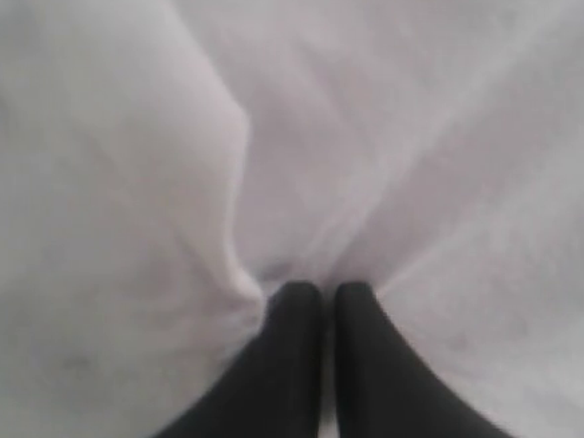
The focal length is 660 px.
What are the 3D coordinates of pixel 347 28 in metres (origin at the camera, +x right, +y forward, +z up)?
(0.010, 0.115, 0.033)

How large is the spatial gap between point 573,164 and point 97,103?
3.42 inches

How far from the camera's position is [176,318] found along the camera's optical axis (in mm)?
127

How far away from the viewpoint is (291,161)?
12.1 centimetres

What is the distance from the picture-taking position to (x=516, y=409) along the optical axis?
0.14 meters

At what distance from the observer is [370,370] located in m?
0.09

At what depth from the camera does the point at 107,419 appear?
0.13m

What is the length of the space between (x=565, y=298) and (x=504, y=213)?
22 millimetres

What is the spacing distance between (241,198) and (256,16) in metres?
0.03

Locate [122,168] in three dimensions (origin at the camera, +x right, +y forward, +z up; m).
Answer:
(-0.030, 0.118, 0.009)

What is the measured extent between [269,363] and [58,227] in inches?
1.93

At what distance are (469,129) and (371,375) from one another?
0.05 m

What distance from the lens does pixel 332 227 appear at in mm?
125

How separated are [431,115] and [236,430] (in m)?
0.07

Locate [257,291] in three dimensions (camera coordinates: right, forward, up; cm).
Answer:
(-0.7, 12.8, -1.4)

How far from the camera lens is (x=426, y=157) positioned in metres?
0.12

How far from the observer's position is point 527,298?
129 millimetres

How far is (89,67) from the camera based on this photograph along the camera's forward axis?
0.367 ft
